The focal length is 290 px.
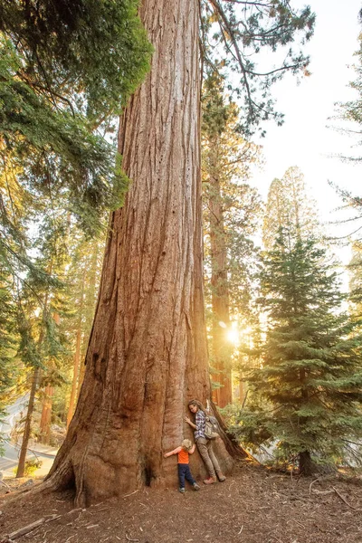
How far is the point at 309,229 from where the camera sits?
17.9 m

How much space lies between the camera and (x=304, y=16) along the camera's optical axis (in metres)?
6.36

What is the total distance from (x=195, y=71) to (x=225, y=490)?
233 inches

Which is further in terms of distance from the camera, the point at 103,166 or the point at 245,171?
the point at 245,171

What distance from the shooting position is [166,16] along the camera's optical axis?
15.0ft

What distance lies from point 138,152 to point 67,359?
10.2 m

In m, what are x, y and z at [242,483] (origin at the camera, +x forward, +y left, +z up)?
(3.43, -0.73, -2.54)

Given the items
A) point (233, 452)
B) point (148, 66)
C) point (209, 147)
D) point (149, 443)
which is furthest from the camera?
point (209, 147)

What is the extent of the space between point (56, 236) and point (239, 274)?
282 inches

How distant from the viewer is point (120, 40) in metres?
2.26

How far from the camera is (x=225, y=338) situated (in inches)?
364

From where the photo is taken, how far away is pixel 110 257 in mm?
3867

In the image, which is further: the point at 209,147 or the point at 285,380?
the point at 209,147

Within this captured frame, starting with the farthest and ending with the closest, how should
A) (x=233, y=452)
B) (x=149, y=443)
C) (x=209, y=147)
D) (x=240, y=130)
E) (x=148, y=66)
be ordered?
1. (x=209, y=147)
2. (x=240, y=130)
3. (x=233, y=452)
4. (x=149, y=443)
5. (x=148, y=66)

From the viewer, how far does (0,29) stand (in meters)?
2.49

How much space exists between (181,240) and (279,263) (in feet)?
6.07

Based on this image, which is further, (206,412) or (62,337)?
(62,337)

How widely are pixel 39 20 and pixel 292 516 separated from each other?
5080mm

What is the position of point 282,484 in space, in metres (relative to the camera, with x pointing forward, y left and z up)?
(3.52, -1.25, -2.61)

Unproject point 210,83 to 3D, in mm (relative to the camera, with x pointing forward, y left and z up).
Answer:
(7812, -801, 5114)

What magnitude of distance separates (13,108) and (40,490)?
149 inches

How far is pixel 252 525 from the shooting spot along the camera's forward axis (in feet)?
8.50

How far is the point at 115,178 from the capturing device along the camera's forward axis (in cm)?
272
